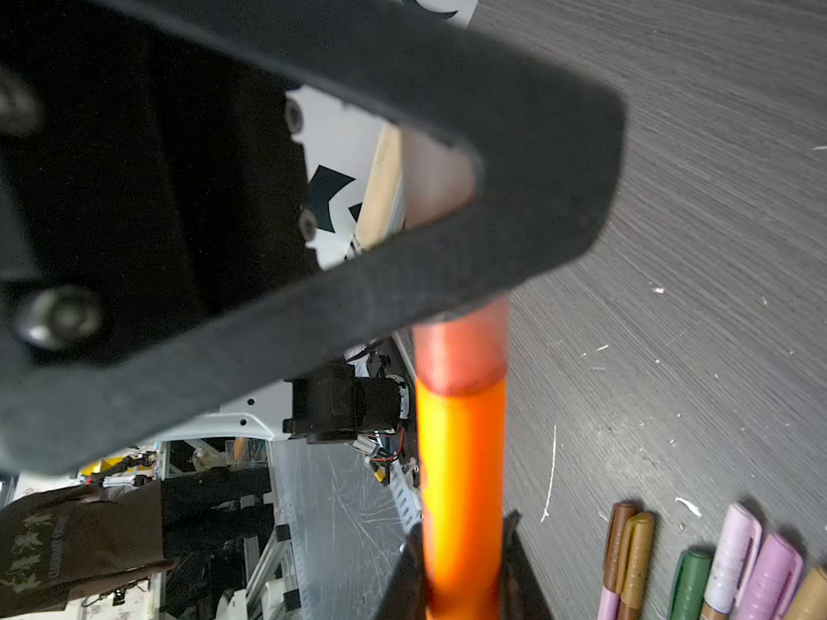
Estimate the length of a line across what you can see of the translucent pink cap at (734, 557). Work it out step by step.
Actual size: about 5.7 cm
Edges: (719, 611), (748, 512)
Apparent size = sqrt((748 - 719)^2 + (611 - 512)^2) = 103 px
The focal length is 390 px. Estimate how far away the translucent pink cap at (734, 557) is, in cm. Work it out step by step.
Depth = focal length * actual size / apparent size = 390 * 5.7 / 103 = 21.6 cm
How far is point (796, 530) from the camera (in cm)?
20.7
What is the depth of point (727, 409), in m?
0.24
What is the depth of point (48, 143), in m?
0.04
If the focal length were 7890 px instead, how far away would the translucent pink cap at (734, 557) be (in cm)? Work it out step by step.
Depth = focal length * actual size / apparent size = 7890 * 5.7 / 103 = 436.6 cm
